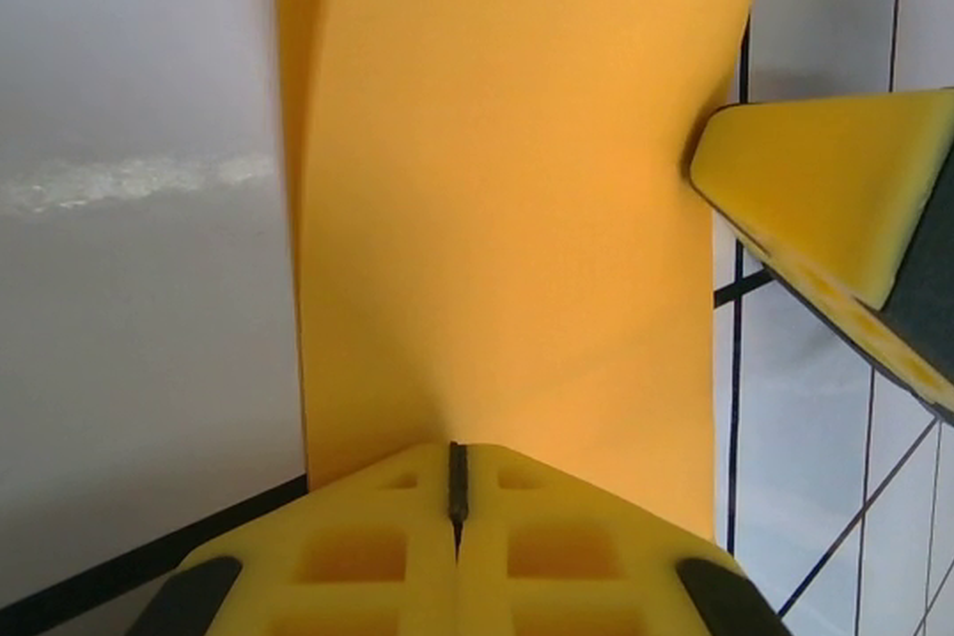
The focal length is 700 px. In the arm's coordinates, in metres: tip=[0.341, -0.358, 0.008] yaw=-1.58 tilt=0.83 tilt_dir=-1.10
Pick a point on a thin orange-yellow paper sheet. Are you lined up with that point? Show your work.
Thin orange-yellow paper sheet: pixel (527, 25)
Spot straight below the gripper: (441, 471)
Offset right in the picture ≈ 0.014 m
Offset up in the picture ≈ 0.061 m
Picture right, in the arm's axes = (cos(yaw), sin(yaw)) = (cos(-1.58), sin(-1.58)) = (-0.009, -1.000)
Picture up, in the arm's axes = (-sin(yaw), cos(yaw)) = (1.000, -0.009)
Move = offset right × picture right + offset up × picture up = 0.014 × (-0.009, -1.000) + 0.061 × (1.000, -0.009) = (0.061, -0.015) m
New position = tip + move = (0.341, -0.358) + (0.061, -0.015) = (0.402, -0.373) m
Length of the move = √(0.061² + (-0.015)²) = 0.063 m
Lined up (within 0.02 m)? 0.063 ≥ 0.02, so no
